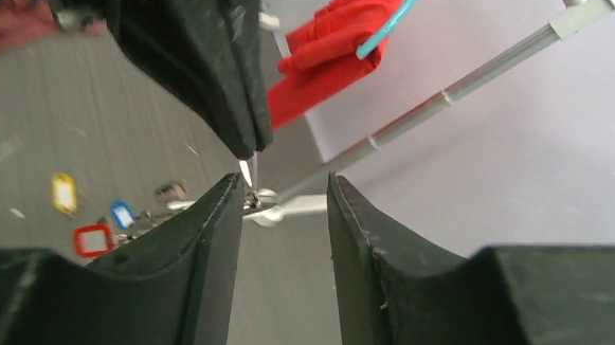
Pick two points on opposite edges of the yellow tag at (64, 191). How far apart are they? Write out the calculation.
Physical size ≈ 5.0 cm
Edge pixels: (64, 174), (64, 213)
Apparent size = 213 - 174 = 39 px
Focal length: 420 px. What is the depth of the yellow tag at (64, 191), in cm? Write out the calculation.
Depth = focal length · physical size / apparent size = 420 · 5.0 / 39 = 53.8 cm
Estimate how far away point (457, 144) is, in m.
0.74
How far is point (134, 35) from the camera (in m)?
0.17
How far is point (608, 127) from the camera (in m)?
0.59
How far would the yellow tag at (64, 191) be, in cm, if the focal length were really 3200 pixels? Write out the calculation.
Depth = focal length · physical size / apparent size = 3200 · 5.0 / 39 = 410.3 cm
